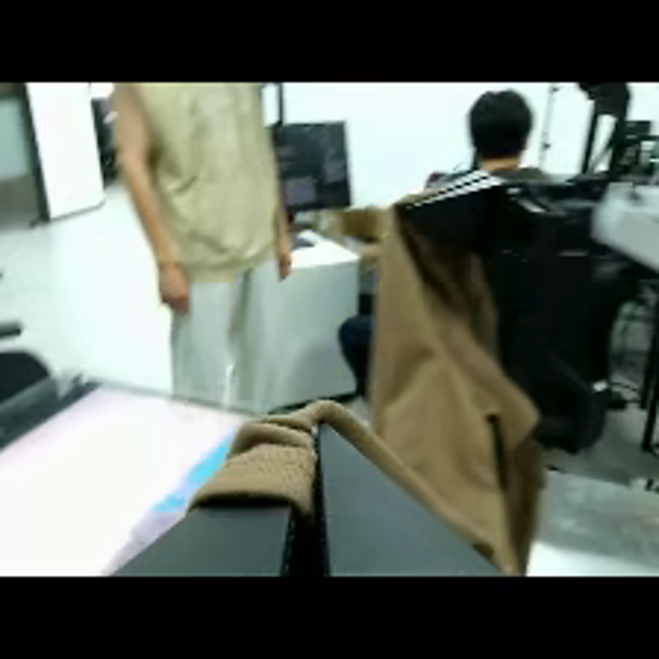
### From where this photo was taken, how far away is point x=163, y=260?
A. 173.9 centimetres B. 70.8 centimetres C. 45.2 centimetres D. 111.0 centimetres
A. 173.9 centimetres

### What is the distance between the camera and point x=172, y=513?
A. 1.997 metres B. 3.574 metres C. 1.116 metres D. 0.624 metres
C. 1.116 metres

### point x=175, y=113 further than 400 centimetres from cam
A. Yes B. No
B. No

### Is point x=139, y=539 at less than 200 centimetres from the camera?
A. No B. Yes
B. Yes

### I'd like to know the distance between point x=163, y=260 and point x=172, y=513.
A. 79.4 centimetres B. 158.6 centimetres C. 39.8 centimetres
A. 79.4 centimetres

